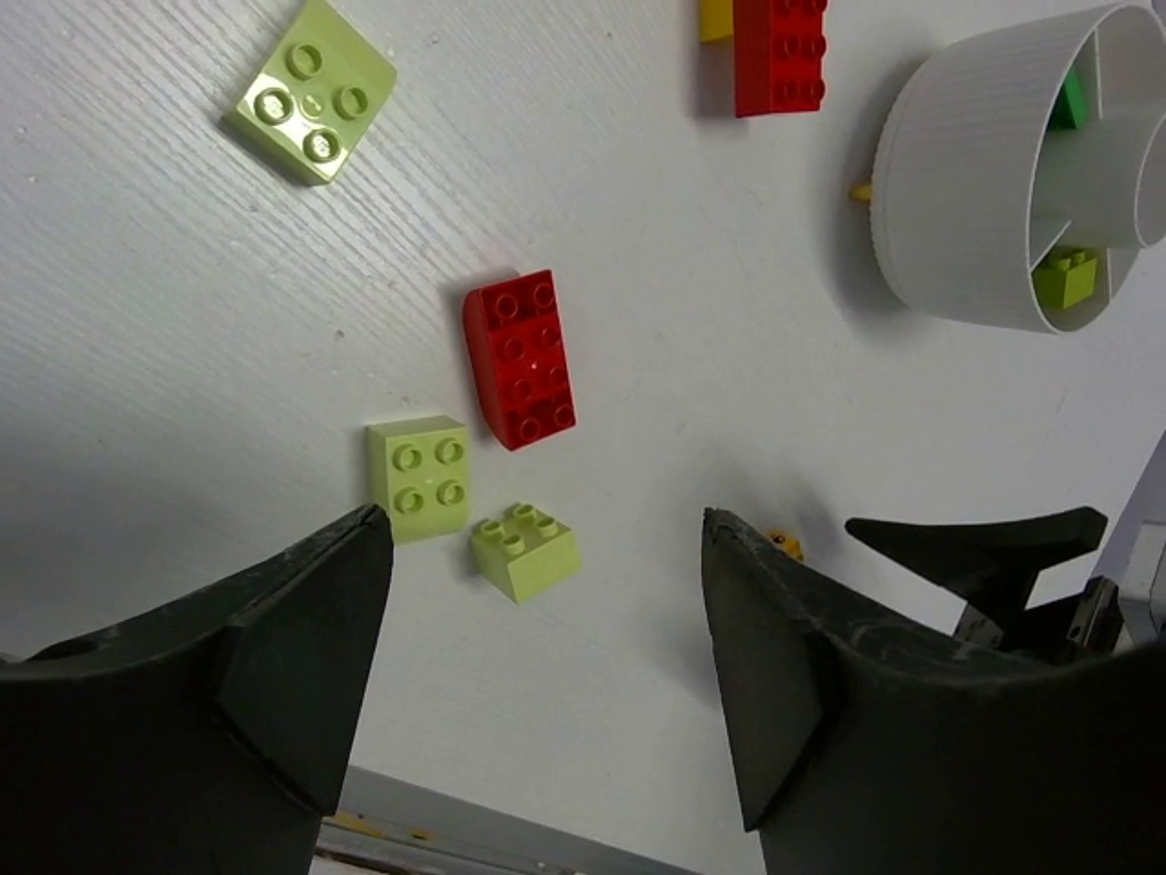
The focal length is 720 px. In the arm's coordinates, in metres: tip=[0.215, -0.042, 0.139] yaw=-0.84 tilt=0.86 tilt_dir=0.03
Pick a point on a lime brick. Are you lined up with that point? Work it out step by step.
Lime brick: at (419, 456)
Going straight down, the gripper lands at: (332, 413)
Error right in the picture ≈ 0.022 m
Error up in the picture ≈ -0.014 m
Picture right, in the arm's axes = (cos(yaw), sin(yaw)) = (cos(-0.84), sin(-0.84)) = (0.667, -0.745)
Picture up, in the arm's axes = (-sin(yaw), cos(yaw)) = (0.745, 0.667)
Move = error right · picture right + error up · picture up = 0.022 · (0.667, -0.745) + (-0.014) · (0.745, 0.667) = (0.004, -0.026) m
Target = tip + move = (0.215, -0.042) + (0.004, -0.026) = (0.219, -0.068) m
Distance to move = √(0.004² + (-0.026)²) = 0.026 m
Lined up (within 0.02 m)? 0.026 ≥ 0.02, so no
